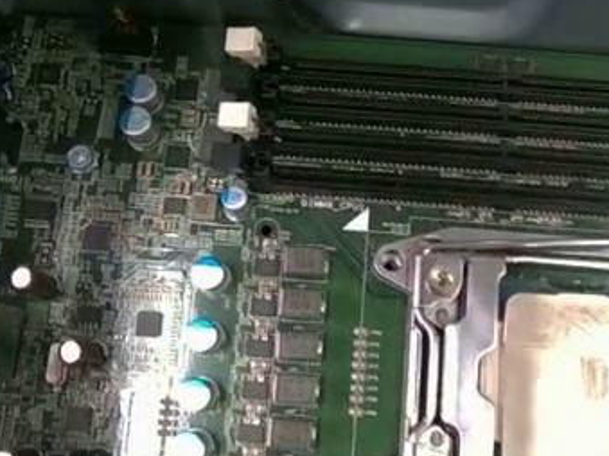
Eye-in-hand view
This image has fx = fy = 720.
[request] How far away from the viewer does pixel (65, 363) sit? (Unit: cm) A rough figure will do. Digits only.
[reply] 17
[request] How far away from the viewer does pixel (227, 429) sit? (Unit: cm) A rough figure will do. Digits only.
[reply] 17
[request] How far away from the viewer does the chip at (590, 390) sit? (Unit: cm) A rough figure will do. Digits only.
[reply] 16
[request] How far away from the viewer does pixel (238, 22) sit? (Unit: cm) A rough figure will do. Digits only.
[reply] 20
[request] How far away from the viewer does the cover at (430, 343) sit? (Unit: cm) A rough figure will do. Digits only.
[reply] 17
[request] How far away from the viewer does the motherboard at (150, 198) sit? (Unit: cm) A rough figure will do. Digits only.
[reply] 19
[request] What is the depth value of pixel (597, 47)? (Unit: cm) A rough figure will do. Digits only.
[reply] 19
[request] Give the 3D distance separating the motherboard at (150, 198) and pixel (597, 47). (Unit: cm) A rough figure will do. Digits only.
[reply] 13
